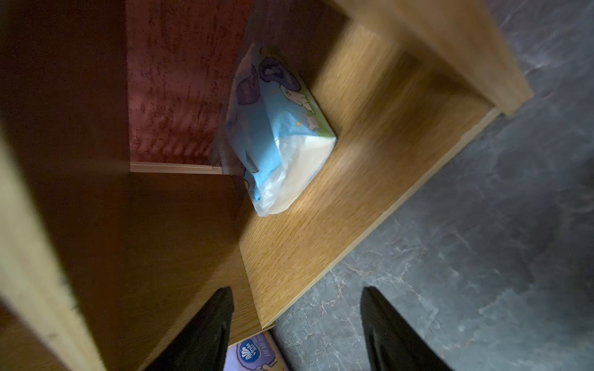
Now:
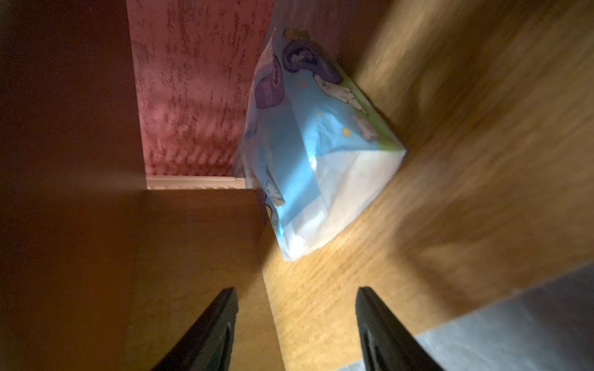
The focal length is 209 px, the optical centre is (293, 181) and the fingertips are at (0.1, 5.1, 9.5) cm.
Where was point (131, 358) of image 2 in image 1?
[127, 307]
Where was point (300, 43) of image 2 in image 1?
[272, 60]
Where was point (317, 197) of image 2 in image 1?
[280, 164]
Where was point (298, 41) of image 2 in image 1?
[270, 58]
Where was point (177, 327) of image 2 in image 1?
[165, 285]
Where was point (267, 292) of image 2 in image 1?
[243, 259]
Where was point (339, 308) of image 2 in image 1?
[297, 252]
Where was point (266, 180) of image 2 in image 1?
[245, 158]
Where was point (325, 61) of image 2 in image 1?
[289, 74]
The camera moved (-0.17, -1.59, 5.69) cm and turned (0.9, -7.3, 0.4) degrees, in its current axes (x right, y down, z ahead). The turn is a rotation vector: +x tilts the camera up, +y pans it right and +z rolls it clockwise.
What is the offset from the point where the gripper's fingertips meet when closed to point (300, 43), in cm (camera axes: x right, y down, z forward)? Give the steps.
Same point in image 1: (272, 60)
Lens distortion: small, but non-square pixels can throw off triangulation
Estimated depth ≈ 13.5 cm
Right of the camera ≈ 0.5 cm
Down from the camera ≈ -8.4 cm
From the fingertips = (right, down, depth) - fingertips = (0.5, -8.4, 13.5) - (0.1, 5.1, 9.5) = (0.4, -13.5, 4.0) cm
Would the fingertips close on that exact spot? no
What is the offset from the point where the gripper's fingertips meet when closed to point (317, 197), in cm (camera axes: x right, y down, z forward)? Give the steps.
Same point in image 1: (280, 164)
Lens distortion: small, but non-square pixels can throw off triangulation
Estimated depth ≈ 11.5 cm
Right of the camera = (x - centre x) × depth / focal length = (317 - 293) × 11.5 / 209 = 1.3 cm
Down from the camera = (y - centre y) × depth / focal length = (197 - 181) × 11.5 / 209 = 0.9 cm
From the fingertips = (right, down, depth) - fingertips = (1.3, 0.9, 11.5) - (0.1, 5.1, 9.5) = (1.2, -4.2, 2.0) cm
Would the fingertips close on that exact spot? no
